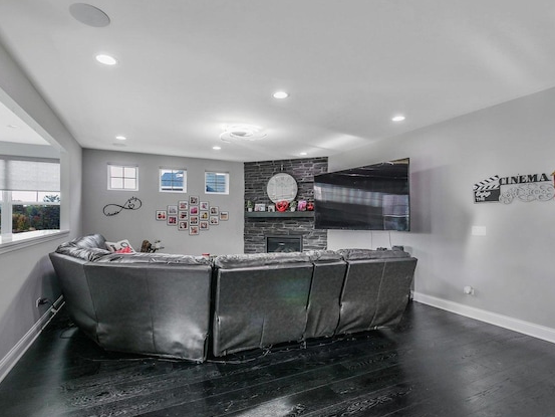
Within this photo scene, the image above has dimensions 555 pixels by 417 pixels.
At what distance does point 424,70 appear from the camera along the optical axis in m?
2.88

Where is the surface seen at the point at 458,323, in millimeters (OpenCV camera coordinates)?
(2198, 1402, 3578)

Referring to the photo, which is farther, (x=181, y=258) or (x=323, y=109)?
(x=323, y=109)

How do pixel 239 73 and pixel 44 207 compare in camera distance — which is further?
pixel 44 207

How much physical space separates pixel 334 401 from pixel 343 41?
2.69 meters

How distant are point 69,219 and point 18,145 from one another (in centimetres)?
235

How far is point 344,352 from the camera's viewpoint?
9.04 feet

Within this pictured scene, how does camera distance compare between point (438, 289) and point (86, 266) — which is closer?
point (86, 266)

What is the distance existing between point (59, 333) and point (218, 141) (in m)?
3.62

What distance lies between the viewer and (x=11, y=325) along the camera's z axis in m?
2.42

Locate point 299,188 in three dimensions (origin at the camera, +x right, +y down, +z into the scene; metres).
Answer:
(0.50, -0.45, 6.78)

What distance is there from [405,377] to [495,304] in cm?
210

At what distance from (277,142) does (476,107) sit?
297cm

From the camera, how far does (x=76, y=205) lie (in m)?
5.19

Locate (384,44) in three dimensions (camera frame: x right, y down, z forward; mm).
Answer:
(863, -1316, 2454)

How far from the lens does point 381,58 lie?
267cm

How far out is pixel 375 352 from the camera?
9.03 ft

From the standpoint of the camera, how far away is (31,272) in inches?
116

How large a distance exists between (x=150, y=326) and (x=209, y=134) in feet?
10.7

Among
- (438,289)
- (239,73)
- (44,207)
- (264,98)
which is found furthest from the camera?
(44,207)

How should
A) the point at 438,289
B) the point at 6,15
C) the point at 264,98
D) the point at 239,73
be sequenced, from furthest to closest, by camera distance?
the point at 438,289 → the point at 264,98 → the point at 239,73 → the point at 6,15

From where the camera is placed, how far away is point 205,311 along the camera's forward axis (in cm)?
242

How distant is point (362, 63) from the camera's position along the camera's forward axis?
2.75 m
